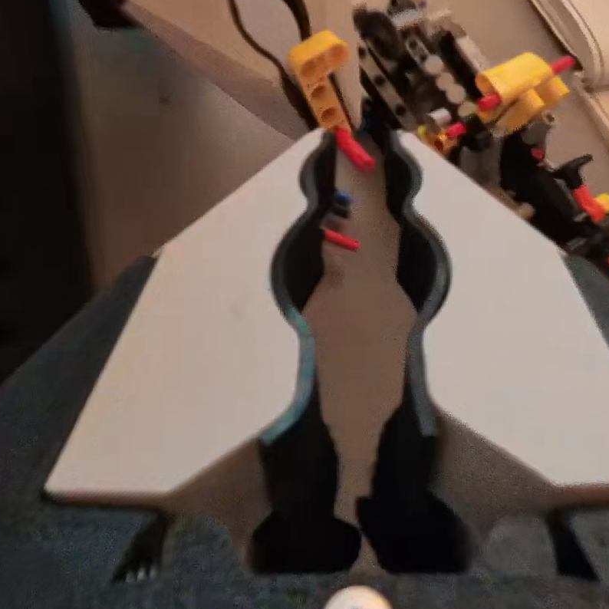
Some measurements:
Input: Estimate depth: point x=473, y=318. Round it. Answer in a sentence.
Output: The z-distance from the camera to point x=473, y=318 is 8 centimetres.
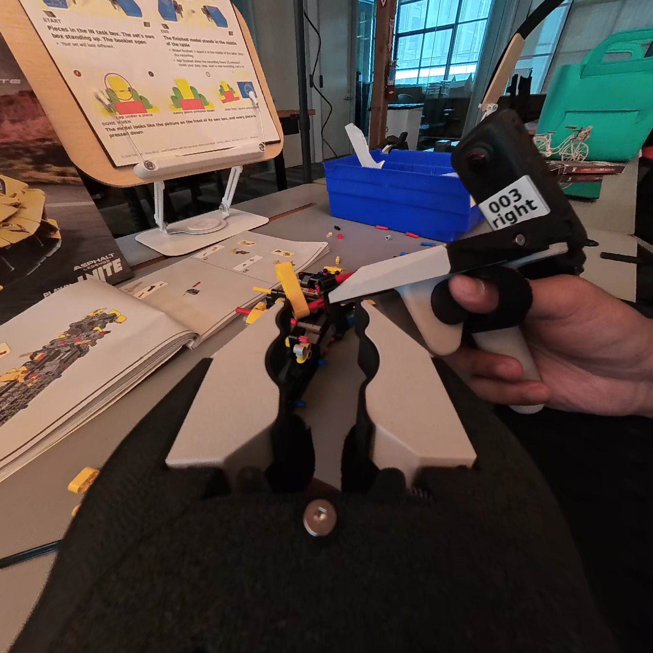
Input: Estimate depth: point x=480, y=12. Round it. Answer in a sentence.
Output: The z-distance from the camera to point x=480, y=12 is 484 centimetres.
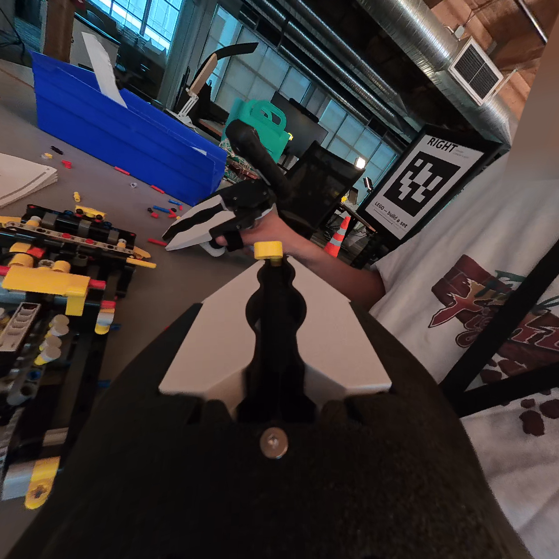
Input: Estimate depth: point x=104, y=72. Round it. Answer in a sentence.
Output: The z-distance from the camera to point x=104, y=72 is 34 centimetres.
